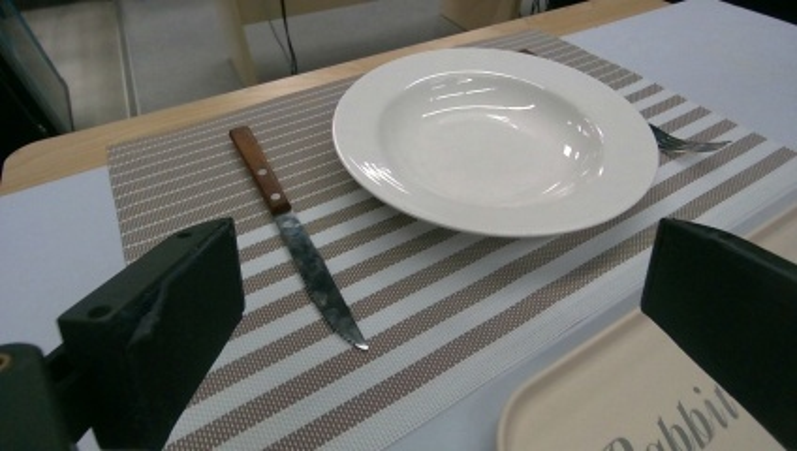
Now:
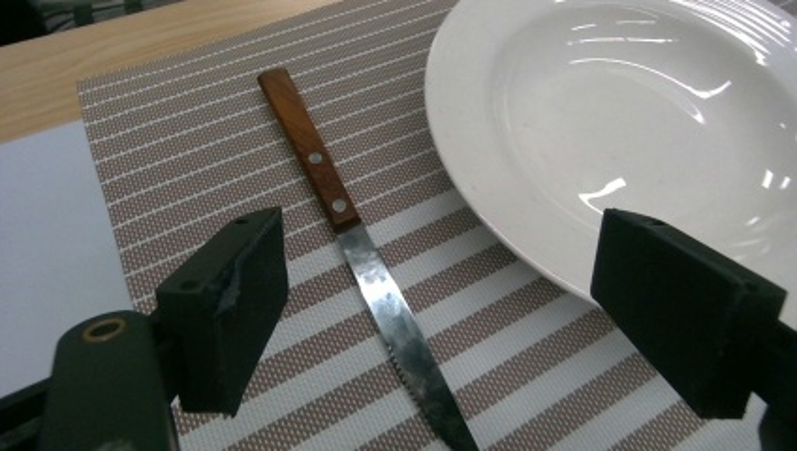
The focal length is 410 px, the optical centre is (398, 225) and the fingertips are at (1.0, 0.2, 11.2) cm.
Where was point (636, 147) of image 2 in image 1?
[481, 151]
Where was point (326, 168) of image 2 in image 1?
[269, 177]
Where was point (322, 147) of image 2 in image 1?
[268, 167]
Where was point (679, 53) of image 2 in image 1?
[499, 94]
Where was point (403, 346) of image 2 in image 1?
[313, 277]
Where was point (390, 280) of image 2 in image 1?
[309, 240]
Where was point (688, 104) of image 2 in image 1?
[510, 122]
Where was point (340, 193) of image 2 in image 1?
[277, 190]
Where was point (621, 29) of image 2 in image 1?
[460, 86]
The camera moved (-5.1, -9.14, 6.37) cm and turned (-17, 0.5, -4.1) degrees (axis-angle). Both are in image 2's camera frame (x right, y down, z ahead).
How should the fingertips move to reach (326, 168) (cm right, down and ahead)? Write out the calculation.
In image 1: (269, 177)
Lens distortion: small
With the camera's turn undone = (269, 177) rotated by (17, -0.5, 4.1) degrees = (262, 34)
Shift in y = 34 - 168 = -134 px
Pixels from centre = 34 - 225 = -191 px
Depth = (focal length * move down - pixels from centre * move ahead) / shift = (410 * (-9.14) - (-191) * 6.37) / (-134) = (-3747.4 - (-1216.67)) / (-134) = -2530.73 / (-134) = 18.9 cm
Right of the camera = (x - centre x) * depth / focal length = (326 - 398) * 18.9 / 410 = -3.3 cm
Down from the camera = (y - centre y) * depth / focal length = (168 - 225) * 18.9 / 410 = -2.6 cm
Offset = (right, down, depth) - fingertips = (-3.3, -2.6, 18.9) - (1.0, 0.2, 11.2) = (-4.3, -2.8, 7.7) cm
Between the fingers? no
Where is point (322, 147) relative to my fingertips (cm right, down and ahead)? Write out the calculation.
In image 1: (268, 167)
Lens distortion: small
With the camera's turn undone = (268, 167) rotated by (17, -0.5, 4.1) degrees = (261, 22)
Shift in y = 22 - 147 = -125 px
Pixels from centre = 22 - 225 = -203 px
Depth = (focal length * move down - pixels from centre * move ahead) / shift = (410 * (-9.14) - (-203) * 6.37) / (-125) = (-3747.4 - (-1293.11)) / (-125) = -2454.29 / (-125) = 19.6 cm
Right of the camera = (x - centre x) * depth / focal length = (322 - 398) * 19.6 / 410 = -3.6 cm
Down from the camera = (y - centre y) * depth / focal length = (147 - 225) * 19.6 / 410 = -3.7 cm
Offset = (right, down, depth) - fingertips = (-3.6, -3.7, 19.6) - (1.0, 0.2, 11.2) = (-4.6, -3.9, 8.4) cm
Between the fingers? no
